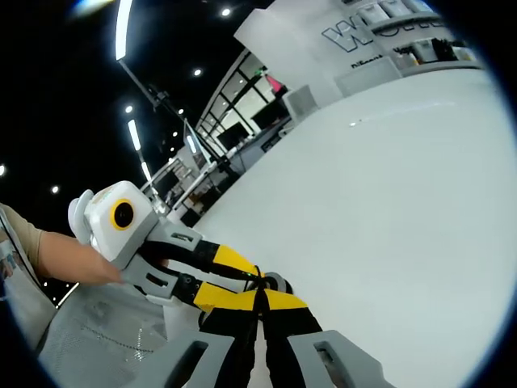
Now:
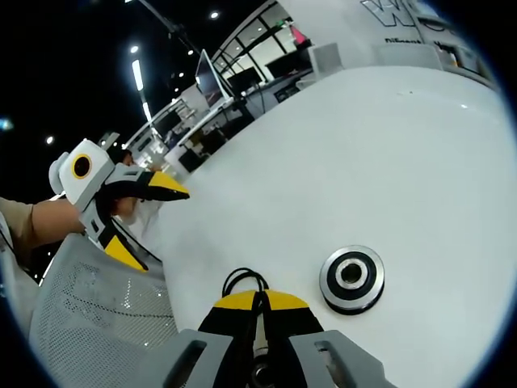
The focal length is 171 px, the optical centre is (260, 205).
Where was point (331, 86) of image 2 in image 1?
[300, 134]
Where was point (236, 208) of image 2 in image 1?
hidden
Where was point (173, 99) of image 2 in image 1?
[170, 159]
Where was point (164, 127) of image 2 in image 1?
[164, 187]
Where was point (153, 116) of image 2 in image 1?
[152, 176]
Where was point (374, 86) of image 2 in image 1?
[333, 123]
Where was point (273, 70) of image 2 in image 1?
[259, 122]
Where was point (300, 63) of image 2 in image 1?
[281, 111]
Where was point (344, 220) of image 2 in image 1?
[277, 254]
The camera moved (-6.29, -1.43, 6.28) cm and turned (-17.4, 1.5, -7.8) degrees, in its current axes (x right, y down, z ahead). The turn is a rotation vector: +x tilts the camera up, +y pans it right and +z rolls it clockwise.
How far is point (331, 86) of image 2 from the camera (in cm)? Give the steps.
In image 1: (300, 134)
Lens distortion: too large to triangulate
Depth ≈ 47.2 cm
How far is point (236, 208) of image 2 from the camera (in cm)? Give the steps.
In image 1: hidden, so can't triangulate
Depth ≈ 23.5 cm
